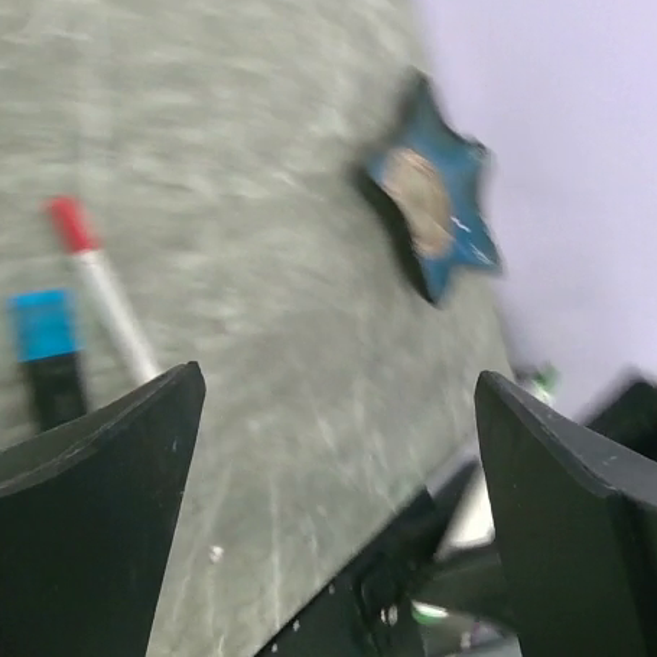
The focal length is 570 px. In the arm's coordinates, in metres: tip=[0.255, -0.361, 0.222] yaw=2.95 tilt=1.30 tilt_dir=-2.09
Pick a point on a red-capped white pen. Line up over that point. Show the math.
Red-capped white pen: pixel (67, 215)
Spot straight below the gripper: (38, 416)
Offset right in the image ≈ -0.005 m, after correcting for the viewing angle (in raw pixels, the point is right of the landing spot)
Offset up in the image ≈ 0.104 m
Image right, in the arm's axes = (cos(yaw), sin(yaw)) = (cos(2.95), sin(2.95)) = (-0.982, 0.190)
Image up, in the arm's axes = (-sin(yaw), cos(yaw)) = (-0.190, -0.982)
Move = offset right × image right + offset up × image up = -0.005 × (-0.982, 0.190) + 0.104 × (-0.190, -0.982) = (-0.015, -0.103) m
New position = tip + move = (0.255, -0.361) + (-0.015, -0.103) = (0.240, -0.464) m
Length of the move = √((-0.015)² + (-0.103)²) = 0.104 m
Lined up already (within 0.02 m)? 0.104 ≥ 0.02, so no
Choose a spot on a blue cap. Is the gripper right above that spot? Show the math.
Blue cap: pixel (41, 314)
Spot straight below the gripper: (38, 416)
Offset right in the image ≈ -0.010 m
Offset up in the image ≈ 0.048 m
Image right, in the arm's axes = (cos(yaw), sin(yaw)) = (cos(2.95), sin(2.95)) = (-0.982, 0.190)
Image up, in the arm's axes = (-sin(yaw), cos(yaw)) = (-0.190, -0.982)
Move = offset right × image right + offset up × image up = -0.010 × (-0.982, 0.190) + 0.048 × (-0.190, -0.982) = (0.001, -0.049) m
New position = tip + move = (0.255, -0.361) + (0.001, -0.049) = (0.256, -0.410) m
Length of the move = √(0.001² + (-0.049)²) = 0.049 m
Lined up (within 0.02 m)? 0.049 ≥ 0.02, so no
